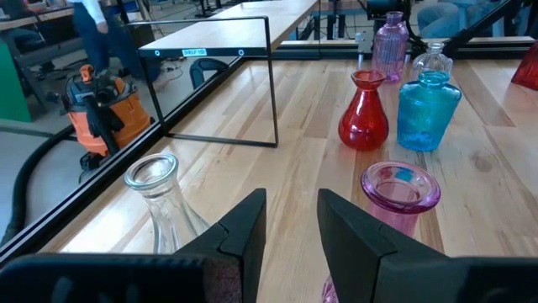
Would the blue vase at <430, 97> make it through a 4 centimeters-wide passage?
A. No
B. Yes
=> A.
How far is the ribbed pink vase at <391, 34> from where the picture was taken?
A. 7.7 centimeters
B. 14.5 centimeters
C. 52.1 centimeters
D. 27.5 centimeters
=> C.
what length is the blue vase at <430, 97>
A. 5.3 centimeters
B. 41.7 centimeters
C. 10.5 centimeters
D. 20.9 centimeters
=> C.
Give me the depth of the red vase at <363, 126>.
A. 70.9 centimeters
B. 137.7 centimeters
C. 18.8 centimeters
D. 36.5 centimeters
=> D.
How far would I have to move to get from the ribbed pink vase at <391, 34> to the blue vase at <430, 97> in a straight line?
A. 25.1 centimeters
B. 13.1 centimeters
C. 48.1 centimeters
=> A.
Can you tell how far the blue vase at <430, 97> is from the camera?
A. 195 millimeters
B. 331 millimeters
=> B.
